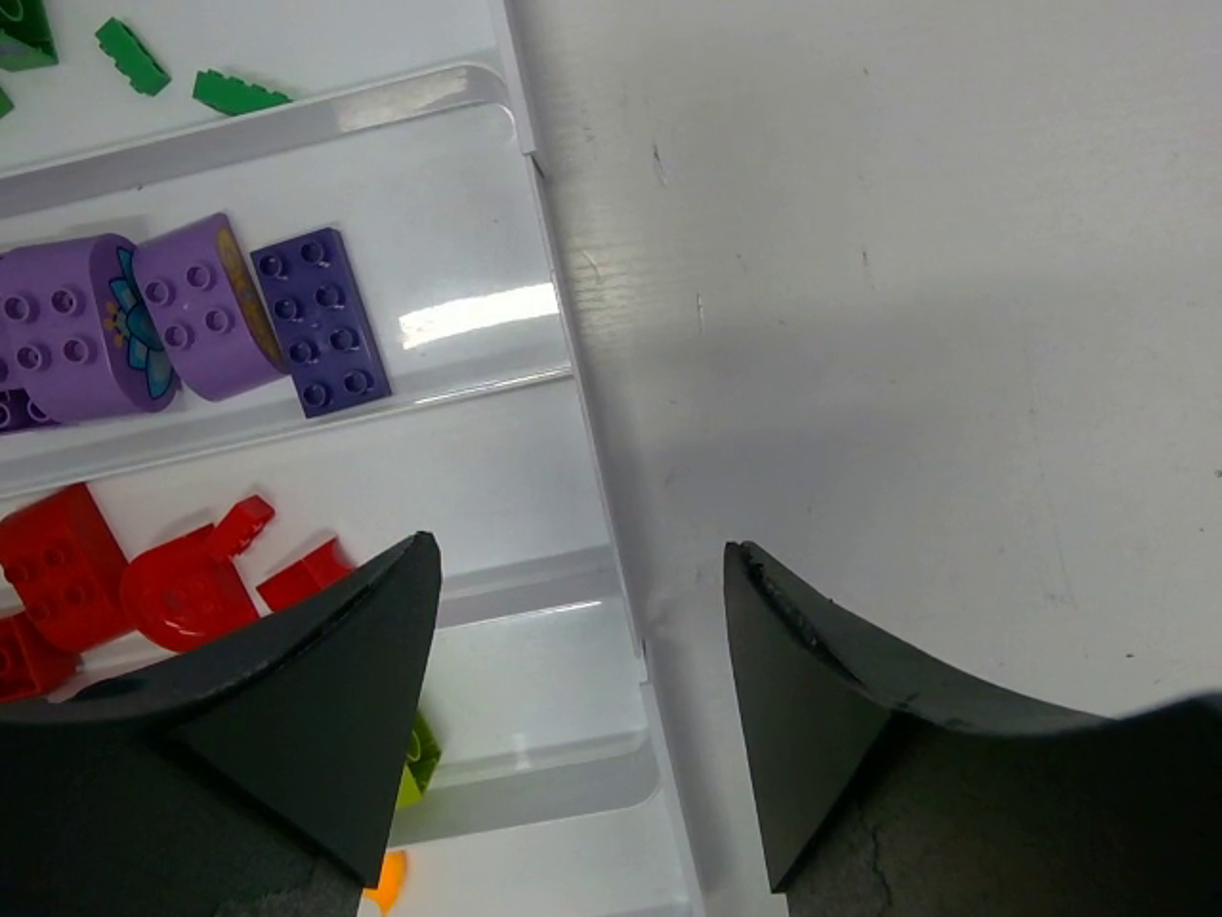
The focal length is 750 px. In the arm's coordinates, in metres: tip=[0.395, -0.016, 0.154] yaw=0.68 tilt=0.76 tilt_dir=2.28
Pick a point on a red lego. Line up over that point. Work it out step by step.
Red lego: pixel (62, 554)
Where the gripper would land: (604, 468)
Gap right in the picture ~ -0.202 m
Gap up in the picture ~ -0.035 m
Picture right, in the arm's axes = (cos(yaw), sin(yaw)) = (cos(0.68), sin(0.68)) = (0.778, 0.629)
Picture up, in the arm's axes = (-sin(yaw), cos(yaw)) = (-0.629, 0.778)
Move = gap right * picture right + gap up * picture up = -0.202 * (0.778, 0.629) + (-0.035) * (-0.629, 0.778) = (-0.135, -0.154) m
Target = tip + move = (0.395, -0.016) + (-0.135, -0.154) = (0.260, -0.170) m
Length of the move = sqrt((-0.135)**2 + (-0.154)**2) = 0.205 m
Lined up before moving (within 0.02 m)? 0.205 >= 0.02, so no
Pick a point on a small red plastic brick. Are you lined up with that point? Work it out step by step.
Small red plastic brick: pixel (252, 514)
Where the gripper would land: (604, 468)
Gap right in the picture ~ -0.133 m
Gap up in the picture ~ -0.020 m
Picture right, in the arm's axes = (cos(yaw), sin(yaw)) = (cos(0.68), sin(0.68)) = (0.778, 0.629)
Picture up, in the arm's axes = (-sin(yaw), cos(yaw)) = (-0.629, 0.778)
Move = gap right * picture right + gap up * picture up = -0.133 * (0.778, 0.629) + (-0.020) * (-0.629, 0.778) = (-0.091, -0.099) m
Target = tip + move = (0.395, -0.016) + (-0.091, -0.099) = (0.304, -0.115) m
Length of the move = sqrt((-0.091)**2 + (-0.099)**2) = 0.134 m
Lined up (within 0.02 m)? 0.134 >= 0.02, so no
